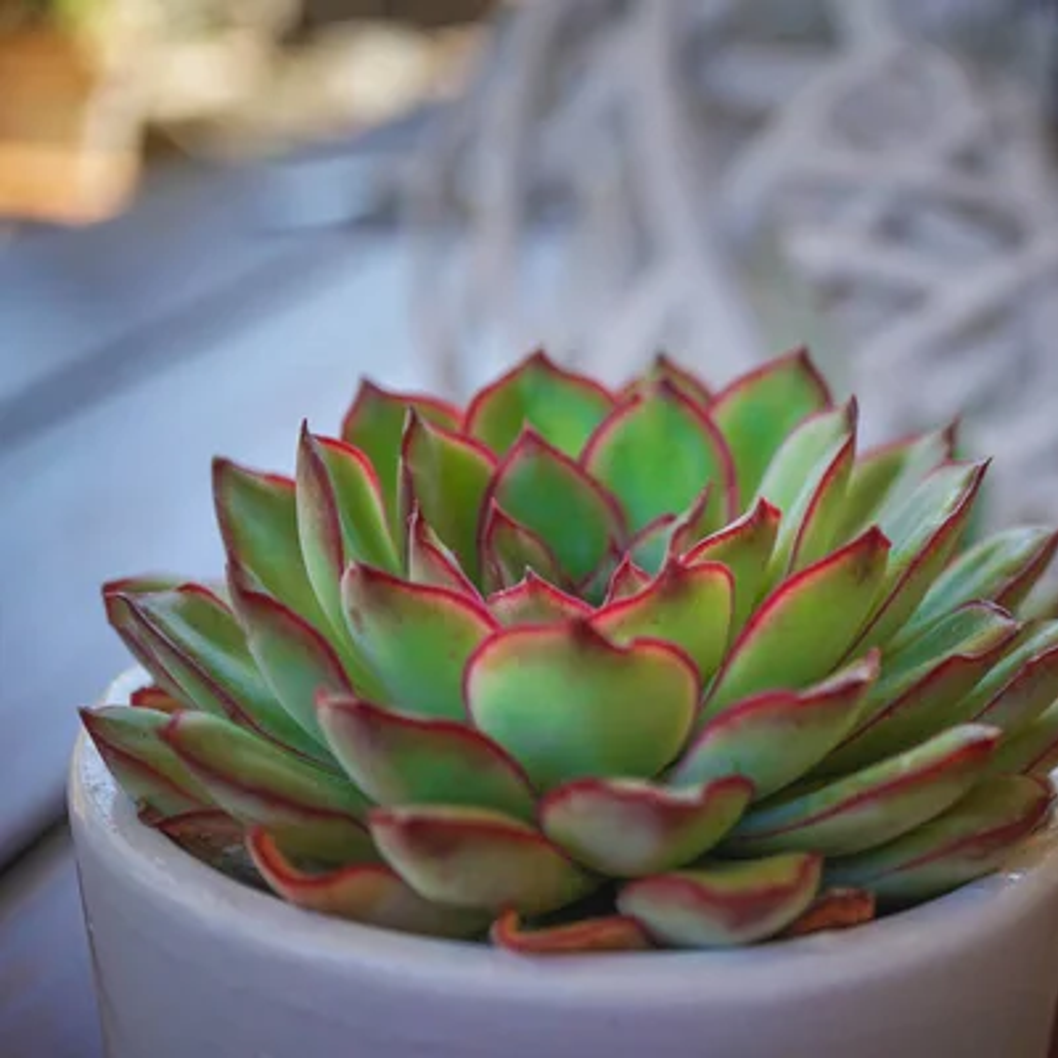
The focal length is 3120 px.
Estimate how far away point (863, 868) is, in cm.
31.8
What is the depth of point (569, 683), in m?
0.30
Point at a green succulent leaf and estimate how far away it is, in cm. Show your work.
Position in the image: (868, 800)
Edge pixels: (728, 850), (995, 747)
Apparent size = √((995 − 728)² + (850 − 747)²) = 286 px
True size ≈ 2.8 cm
Distance = focal length × true size / apparent size = 3120 × 2.8 / 286 = 30.5 cm
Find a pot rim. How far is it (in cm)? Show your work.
Position in the image: (562, 974)
Edge pixels: (85, 895), (1054, 895)
Apparent size = 1054 − 85 = 969 px
True size ≈ 9.4 cm
Distance = focal length × true size / apparent size = 3120 × 9.4 / 969 = 30.3 cm
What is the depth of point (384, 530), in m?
0.34
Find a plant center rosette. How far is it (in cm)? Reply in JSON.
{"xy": [607, 670], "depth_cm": 30.0}
